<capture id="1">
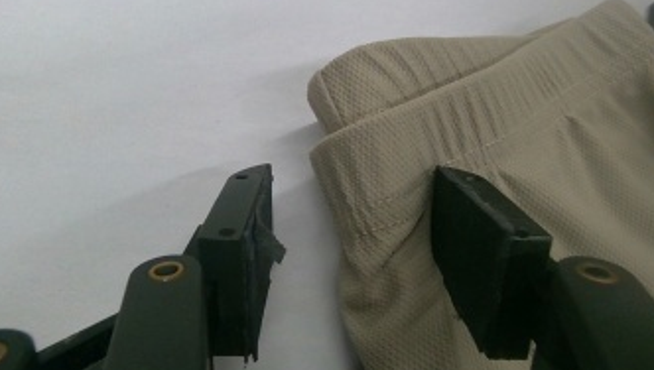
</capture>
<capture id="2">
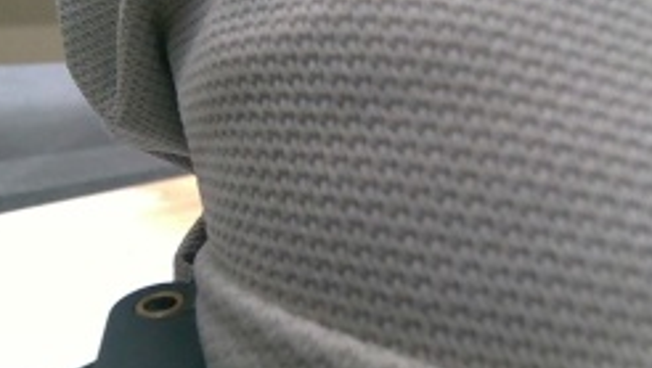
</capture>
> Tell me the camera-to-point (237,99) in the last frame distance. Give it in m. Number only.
0.064
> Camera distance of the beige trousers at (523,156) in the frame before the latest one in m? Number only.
0.124
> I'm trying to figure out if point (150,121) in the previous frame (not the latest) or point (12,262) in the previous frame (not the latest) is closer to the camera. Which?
point (12,262) in the previous frame (not the latest)
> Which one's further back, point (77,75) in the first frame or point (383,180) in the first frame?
point (77,75) in the first frame
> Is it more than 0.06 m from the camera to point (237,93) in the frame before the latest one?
yes
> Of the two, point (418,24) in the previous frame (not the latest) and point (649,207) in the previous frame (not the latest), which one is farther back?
point (418,24) in the previous frame (not the latest)
